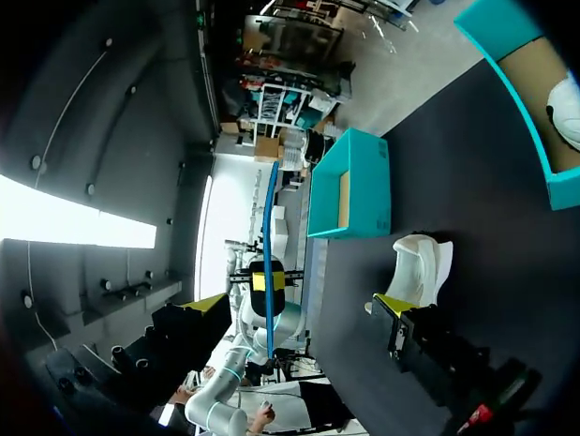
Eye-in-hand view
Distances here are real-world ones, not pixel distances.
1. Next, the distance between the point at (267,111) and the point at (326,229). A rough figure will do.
It comes to 3.4 m.
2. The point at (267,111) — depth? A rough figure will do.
It's roughly 3.5 m from the lens.
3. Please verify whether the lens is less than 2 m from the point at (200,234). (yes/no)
no
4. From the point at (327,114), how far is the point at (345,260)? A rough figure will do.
It comes to 3.4 m.
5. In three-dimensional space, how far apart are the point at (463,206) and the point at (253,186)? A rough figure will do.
Around 4.9 m, point to point.
